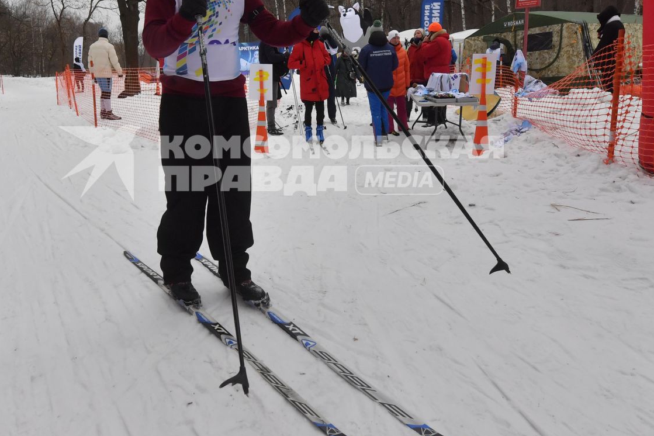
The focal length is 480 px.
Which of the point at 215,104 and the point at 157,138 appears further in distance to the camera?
the point at 157,138

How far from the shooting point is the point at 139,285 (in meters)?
3.04

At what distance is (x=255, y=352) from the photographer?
7.80 feet

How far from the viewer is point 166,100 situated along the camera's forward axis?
248 cm

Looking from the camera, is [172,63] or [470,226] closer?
[172,63]

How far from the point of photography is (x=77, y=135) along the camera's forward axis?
8744 mm

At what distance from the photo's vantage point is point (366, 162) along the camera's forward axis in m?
6.40

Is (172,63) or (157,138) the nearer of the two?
(172,63)

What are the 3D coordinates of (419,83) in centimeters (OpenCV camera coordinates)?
(168, -252, 883)

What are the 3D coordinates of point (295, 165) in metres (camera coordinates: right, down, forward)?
(-0.45, -0.73, 6.44)

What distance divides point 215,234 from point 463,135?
19.1 ft

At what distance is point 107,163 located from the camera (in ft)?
21.4

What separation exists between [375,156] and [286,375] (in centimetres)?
490

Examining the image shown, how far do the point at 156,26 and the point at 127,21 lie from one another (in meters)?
15.4

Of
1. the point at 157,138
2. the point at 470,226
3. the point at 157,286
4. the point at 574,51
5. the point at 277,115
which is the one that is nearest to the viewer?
the point at 157,286

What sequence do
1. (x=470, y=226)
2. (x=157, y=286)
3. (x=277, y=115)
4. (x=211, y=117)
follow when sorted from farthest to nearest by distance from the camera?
1. (x=277, y=115)
2. (x=470, y=226)
3. (x=157, y=286)
4. (x=211, y=117)

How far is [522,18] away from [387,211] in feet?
40.5

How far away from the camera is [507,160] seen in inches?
232

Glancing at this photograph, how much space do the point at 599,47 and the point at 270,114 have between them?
646 centimetres

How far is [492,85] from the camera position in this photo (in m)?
7.55

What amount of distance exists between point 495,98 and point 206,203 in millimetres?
6977

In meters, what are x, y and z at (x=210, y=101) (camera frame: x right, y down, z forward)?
(-0.56, -0.56, 2.18)

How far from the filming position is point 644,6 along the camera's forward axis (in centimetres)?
435
